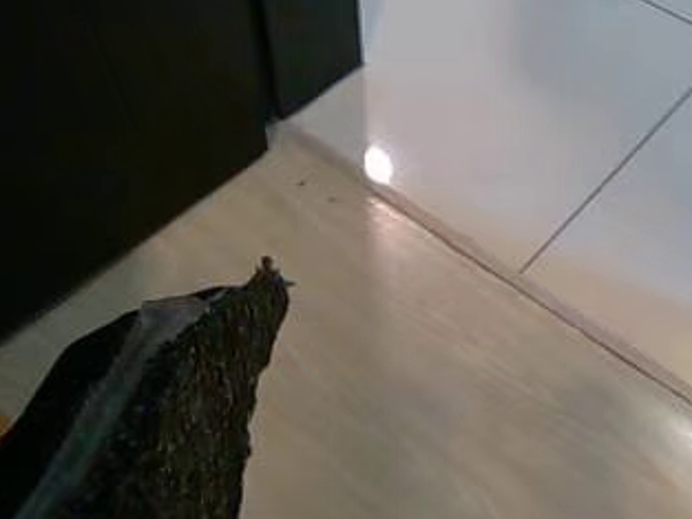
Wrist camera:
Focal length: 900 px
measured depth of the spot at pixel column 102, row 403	3.0 inches.
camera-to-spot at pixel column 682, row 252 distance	35.7 inches.
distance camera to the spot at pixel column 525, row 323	34.3 inches.
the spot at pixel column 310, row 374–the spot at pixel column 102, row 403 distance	30.9 inches.
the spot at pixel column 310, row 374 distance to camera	33.7 inches.
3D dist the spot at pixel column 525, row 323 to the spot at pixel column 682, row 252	7.6 inches.
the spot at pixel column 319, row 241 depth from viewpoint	37.1 inches.
